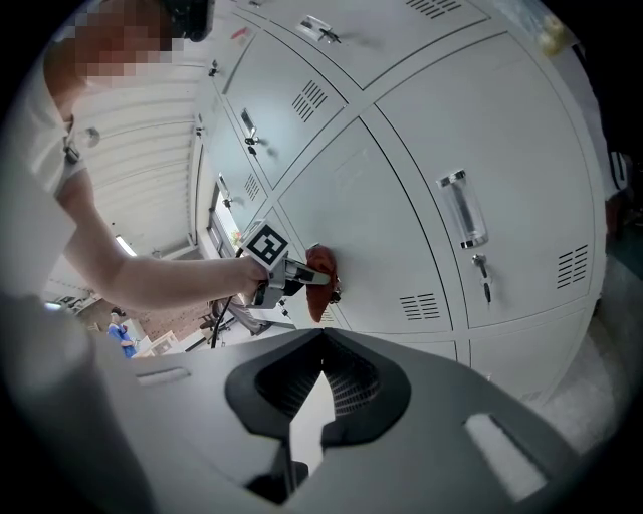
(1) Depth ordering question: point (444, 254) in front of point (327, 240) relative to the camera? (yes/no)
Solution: Yes
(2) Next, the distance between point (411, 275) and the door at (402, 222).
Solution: 9.3 cm
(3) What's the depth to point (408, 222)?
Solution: 20.8 cm
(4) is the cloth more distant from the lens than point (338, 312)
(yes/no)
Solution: No
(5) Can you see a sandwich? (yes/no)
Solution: No
